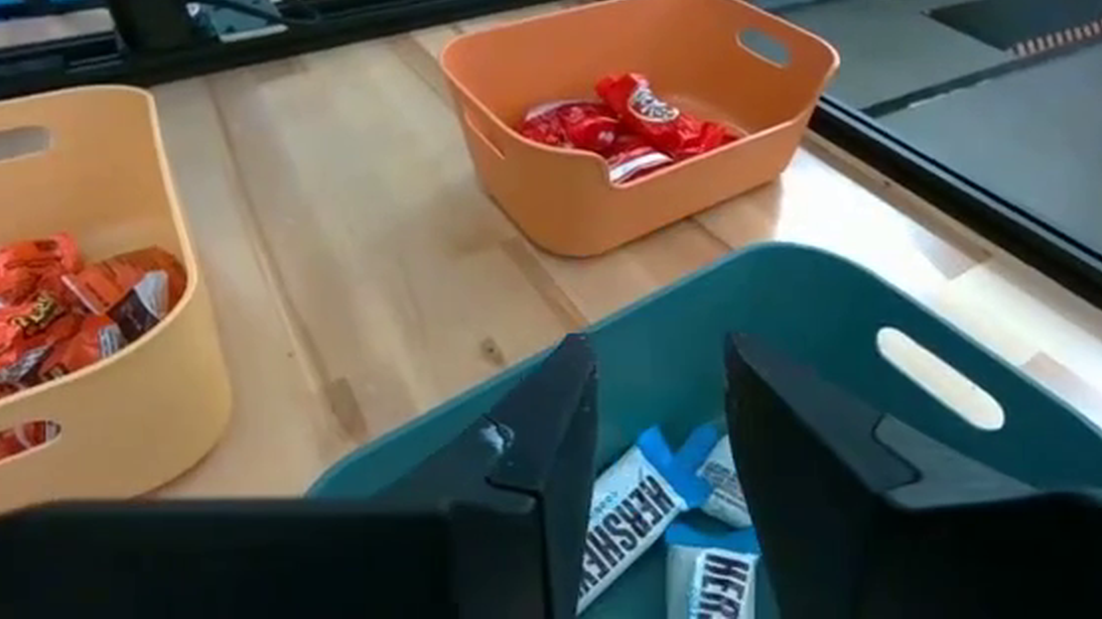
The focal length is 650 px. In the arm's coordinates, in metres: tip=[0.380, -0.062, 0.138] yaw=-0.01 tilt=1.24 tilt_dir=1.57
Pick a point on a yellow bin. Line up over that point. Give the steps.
Yellow bin: at (137, 409)
Where the gripper would land: below the picture
Error right in the picture ≈ -0.166 m
Error up in the picture ≈ 0.056 m
Picture right, in the arm's axes = (cos(yaw), sin(yaw)) = (cos(-0.01), sin(-0.01)) = (1.000, -0.010)
Picture up, in the arm's axes = (-sin(yaw), cos(yaw)) = (0.010, 1.000)
Move = error right * picture right + error up * picture up = -0.166 * (1.000, -0.010) + 0.056 * (0.010, 1.000) = (-0.165, 0.058) m
Goal = tip + move = (0.380, -0.062) + (-0.165, 0.058) = (0.215, -0.004) m
Length of the move = sqrt((-0.165)^2 + 0.058^2) = 0.175 m
Lined up already (within 0.02 m)? 0.175 >= 0.02, so no
